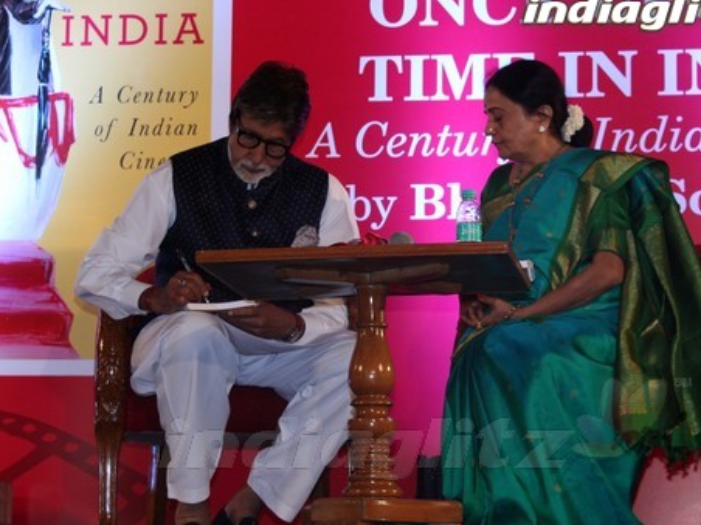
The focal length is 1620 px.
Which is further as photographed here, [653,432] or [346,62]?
[346,62]

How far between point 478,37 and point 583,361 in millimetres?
1693

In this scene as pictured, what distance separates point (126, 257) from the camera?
15.6 ft

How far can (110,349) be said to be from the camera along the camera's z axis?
4712 mm

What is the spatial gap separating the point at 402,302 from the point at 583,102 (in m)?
0.93

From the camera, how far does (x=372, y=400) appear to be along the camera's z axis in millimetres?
4120

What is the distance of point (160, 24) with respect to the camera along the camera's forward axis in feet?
19.1

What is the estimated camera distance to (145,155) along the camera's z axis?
5.77 m

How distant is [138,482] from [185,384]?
1.25 metres

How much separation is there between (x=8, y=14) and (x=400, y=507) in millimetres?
2756

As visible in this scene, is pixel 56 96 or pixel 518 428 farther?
pixel 56 96

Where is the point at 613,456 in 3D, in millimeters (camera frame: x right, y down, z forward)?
(712, 525, 4388)

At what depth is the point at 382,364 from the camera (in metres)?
4.14

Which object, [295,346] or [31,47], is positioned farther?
[31,47]

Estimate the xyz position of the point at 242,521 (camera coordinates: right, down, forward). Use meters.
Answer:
(-0.29, 0.70, 4.40)

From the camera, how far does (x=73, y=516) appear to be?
5.61m

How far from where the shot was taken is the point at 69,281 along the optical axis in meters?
5.74

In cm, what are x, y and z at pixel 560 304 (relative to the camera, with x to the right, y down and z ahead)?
(57, 11, 443)

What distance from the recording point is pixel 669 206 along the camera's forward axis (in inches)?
181

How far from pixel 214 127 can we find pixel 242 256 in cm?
184

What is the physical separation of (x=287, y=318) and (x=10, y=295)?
1.58 m
